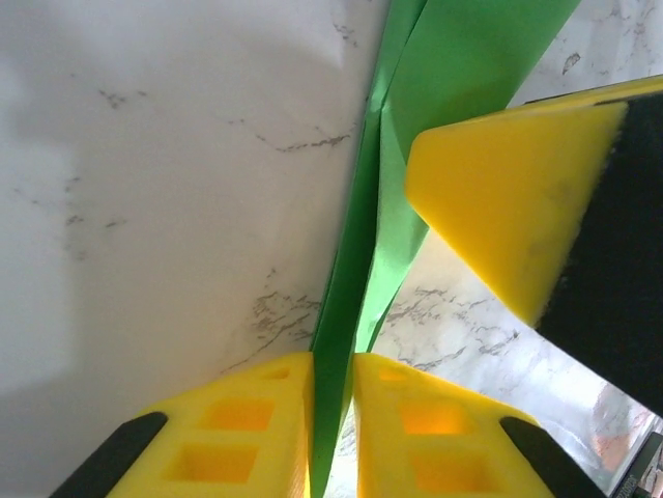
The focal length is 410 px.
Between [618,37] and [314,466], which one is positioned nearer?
[314,466]

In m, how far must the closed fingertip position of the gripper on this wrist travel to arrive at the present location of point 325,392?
0.006

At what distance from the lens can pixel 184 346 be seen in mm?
76

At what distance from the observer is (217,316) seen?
7.9cm

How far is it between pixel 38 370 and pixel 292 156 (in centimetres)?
5.7

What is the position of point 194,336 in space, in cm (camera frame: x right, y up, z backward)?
(-2.6, -1.7, -7.6)

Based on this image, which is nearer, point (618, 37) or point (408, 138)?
point (408, 138)

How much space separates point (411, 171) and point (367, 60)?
1.06 inches

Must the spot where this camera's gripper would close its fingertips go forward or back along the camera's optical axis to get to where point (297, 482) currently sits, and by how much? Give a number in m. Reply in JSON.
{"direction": "back", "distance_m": 0.028}

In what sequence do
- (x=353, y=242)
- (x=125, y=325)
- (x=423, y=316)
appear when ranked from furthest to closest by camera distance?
1. (x=423, y=316)
2. (x=353, y=242)
3. (x=125, y=325)

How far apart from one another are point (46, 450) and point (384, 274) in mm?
74

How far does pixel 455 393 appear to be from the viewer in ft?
0.230

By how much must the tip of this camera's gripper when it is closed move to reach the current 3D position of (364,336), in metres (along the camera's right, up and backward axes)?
(0.008, 0.007, -0.008)

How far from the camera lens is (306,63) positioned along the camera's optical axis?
0.080m

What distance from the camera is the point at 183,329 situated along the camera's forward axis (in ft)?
0.245

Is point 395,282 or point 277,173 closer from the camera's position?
point 277,173

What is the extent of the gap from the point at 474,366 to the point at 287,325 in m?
0.089

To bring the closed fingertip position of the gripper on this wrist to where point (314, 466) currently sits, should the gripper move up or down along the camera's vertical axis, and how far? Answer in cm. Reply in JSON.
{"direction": "down", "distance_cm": 2.4}

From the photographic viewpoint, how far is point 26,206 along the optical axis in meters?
0.057

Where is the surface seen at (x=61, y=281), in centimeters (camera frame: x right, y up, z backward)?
(-4.1, -0.5, -6.1)

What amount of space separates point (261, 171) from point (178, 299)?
2.8 cm

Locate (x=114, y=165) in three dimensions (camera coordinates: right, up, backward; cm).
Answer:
(-3.4, 1.3, -6.3)

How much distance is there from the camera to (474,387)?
0.494 ft

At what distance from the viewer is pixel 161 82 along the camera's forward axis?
65 mm

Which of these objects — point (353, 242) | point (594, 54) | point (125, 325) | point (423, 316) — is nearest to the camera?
point (125, 325)

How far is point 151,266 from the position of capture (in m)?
0.069
